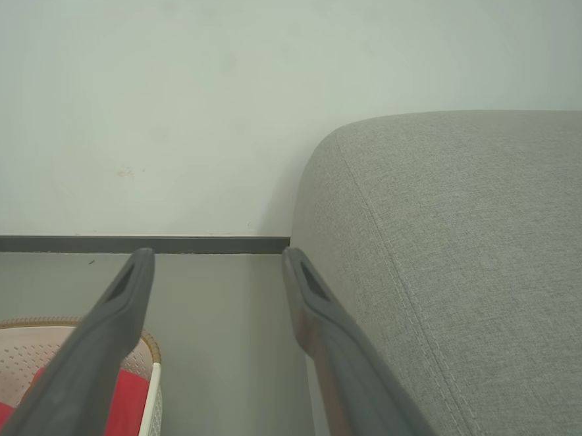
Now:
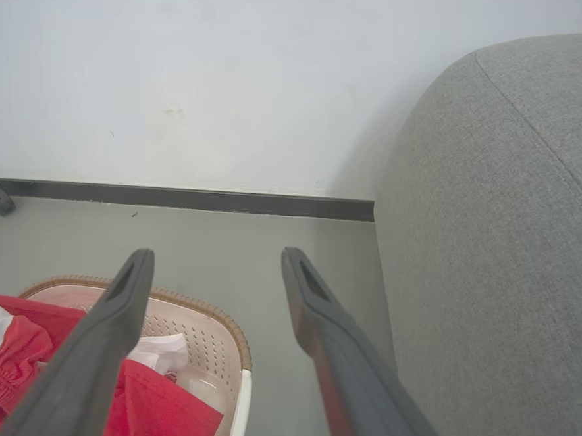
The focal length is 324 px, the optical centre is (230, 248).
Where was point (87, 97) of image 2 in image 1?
[47, 163]
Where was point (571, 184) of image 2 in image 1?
[370, 218]
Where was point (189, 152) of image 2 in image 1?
[139, 205]
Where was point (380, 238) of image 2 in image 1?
hidden
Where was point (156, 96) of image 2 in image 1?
[107, 161]
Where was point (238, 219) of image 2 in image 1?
[185, 260]
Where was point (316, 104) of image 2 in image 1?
[237, 165]
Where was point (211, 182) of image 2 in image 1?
[159, 229]
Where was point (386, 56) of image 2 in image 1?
[283, 130]
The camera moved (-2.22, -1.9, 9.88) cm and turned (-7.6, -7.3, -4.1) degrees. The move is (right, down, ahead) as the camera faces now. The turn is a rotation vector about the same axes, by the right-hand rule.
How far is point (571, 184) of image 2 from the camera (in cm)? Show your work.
In image 1: (370, 218)
Lens distortion: too large to triangulate
Depth by eye ≈ 16.7 cm
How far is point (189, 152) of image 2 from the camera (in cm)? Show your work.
In image 1: (139, 205)
Lens distortion: small
Corrected for the turn = (139, 205) rotated by (7.6, 7.3, 4.1) degrees = (185, 157)
Parallax in y = 157 - 152 = 5 px, too small to triangulate
Depth by eye ≈ 57.2 cm
